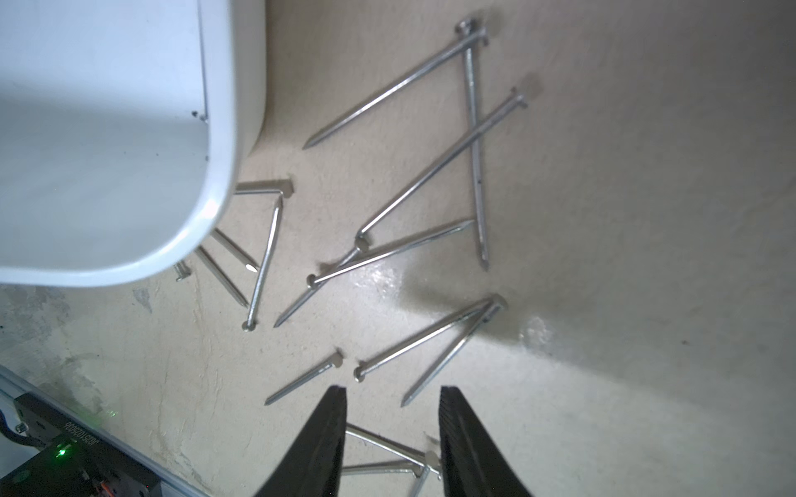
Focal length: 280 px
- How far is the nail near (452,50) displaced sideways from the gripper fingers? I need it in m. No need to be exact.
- right 0.02 m
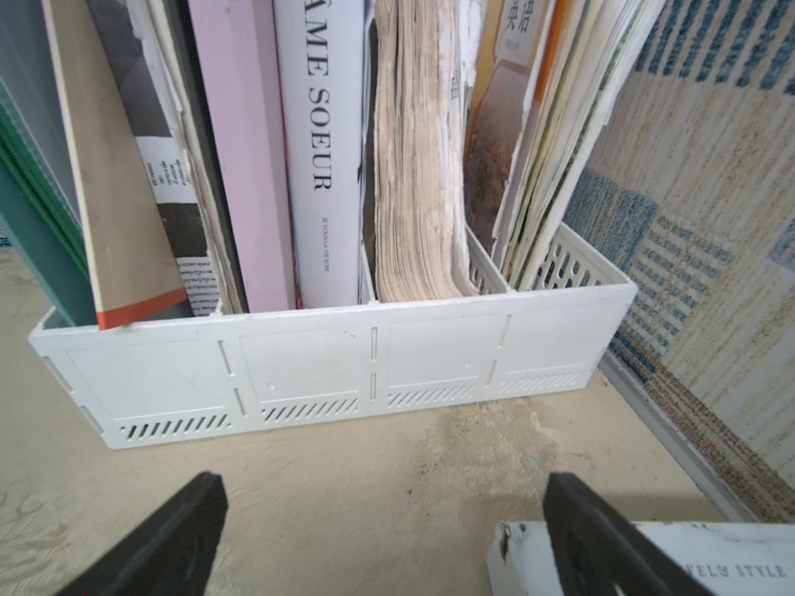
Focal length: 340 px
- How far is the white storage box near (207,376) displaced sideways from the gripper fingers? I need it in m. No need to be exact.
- left 0.10 m
